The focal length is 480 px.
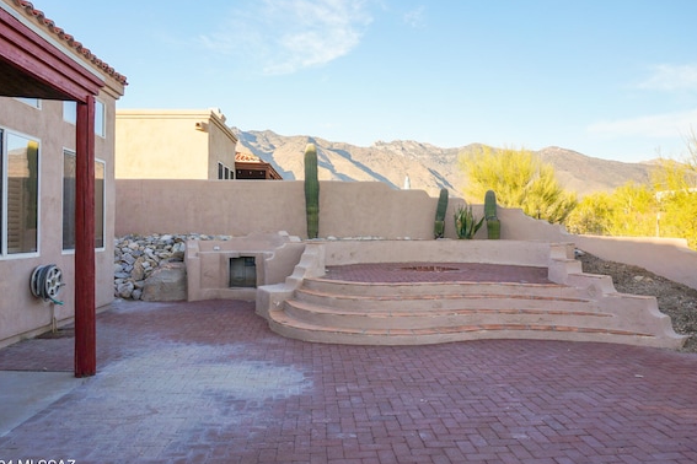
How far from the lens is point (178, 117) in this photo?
1761cm

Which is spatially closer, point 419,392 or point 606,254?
point 419,392

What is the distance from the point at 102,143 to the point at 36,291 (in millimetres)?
3341

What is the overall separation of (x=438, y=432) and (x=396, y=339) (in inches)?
114

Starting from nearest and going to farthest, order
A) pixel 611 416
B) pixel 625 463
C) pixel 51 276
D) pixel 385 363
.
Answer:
pixel 625 463
pixel 611 416
pixel 385 363
pixel 51 276

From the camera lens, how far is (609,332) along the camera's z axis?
7.16 metres

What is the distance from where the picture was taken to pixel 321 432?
13.0 feet

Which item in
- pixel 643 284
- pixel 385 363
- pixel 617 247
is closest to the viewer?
pixel 385 363

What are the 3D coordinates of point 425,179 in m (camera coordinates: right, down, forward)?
(12.95, -8.72, 78.85)

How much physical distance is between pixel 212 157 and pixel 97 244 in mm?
9575

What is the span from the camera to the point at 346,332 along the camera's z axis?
7033 mm

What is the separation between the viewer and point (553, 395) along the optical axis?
4803 mm

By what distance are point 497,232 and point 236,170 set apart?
14.2 m

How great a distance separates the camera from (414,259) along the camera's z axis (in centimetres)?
1207

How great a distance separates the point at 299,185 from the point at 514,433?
12780 millimetres

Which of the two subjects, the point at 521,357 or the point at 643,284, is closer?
the point at 521,357

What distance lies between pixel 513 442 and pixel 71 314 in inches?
299

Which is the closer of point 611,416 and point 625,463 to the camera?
point 625,463

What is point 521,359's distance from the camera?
614 cm

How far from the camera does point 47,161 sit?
298 inches

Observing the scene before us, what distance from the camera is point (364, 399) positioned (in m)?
4.74

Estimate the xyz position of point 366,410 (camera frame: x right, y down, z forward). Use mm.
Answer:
(174, 1667, 4442)

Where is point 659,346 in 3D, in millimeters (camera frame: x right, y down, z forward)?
(4571, 1688, 6872)
